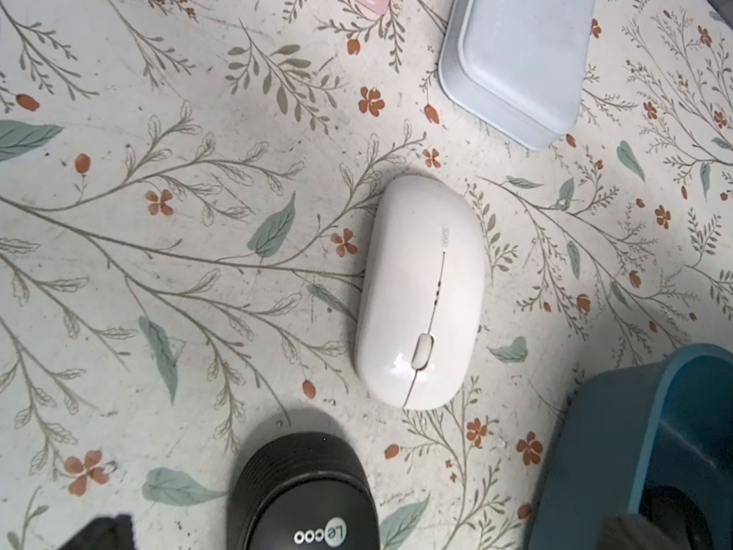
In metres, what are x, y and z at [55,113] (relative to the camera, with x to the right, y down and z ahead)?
(-0.130, -0.063, 0.201)

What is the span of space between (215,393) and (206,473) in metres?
0.03

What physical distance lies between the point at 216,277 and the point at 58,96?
3.81 inches

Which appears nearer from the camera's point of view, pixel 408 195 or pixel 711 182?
pixel 408 195

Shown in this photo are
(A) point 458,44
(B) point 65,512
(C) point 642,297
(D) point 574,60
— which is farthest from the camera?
(C) point 642,297

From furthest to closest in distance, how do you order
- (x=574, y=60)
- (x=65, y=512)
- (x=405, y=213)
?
(x=574, y=60) → (x=405, y=213) → (x=65, y=512)

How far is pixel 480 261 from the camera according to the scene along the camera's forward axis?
0.24 m

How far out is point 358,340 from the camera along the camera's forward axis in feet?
0.75

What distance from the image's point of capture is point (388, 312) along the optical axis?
224 millimetres

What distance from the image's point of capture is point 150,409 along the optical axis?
196 millimetres

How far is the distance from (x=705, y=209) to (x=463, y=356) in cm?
27.4

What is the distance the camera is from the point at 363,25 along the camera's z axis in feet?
0.91

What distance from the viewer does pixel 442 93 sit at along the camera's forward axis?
29.4cm

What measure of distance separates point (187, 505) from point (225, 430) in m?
0.03

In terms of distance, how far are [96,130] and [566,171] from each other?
0.28m

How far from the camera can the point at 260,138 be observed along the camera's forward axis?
238mm

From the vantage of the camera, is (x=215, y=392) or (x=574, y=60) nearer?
(x=215, y=392)

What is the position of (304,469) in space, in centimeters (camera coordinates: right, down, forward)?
(-2.4, 7.0, 19.1)

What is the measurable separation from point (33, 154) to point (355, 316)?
0.498 ft

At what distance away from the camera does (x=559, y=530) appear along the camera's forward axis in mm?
236

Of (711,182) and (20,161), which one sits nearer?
(20,161)

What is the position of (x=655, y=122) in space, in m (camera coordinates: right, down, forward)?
(0.222, -0.110, 0.378)

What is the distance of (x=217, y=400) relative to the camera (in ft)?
0.68
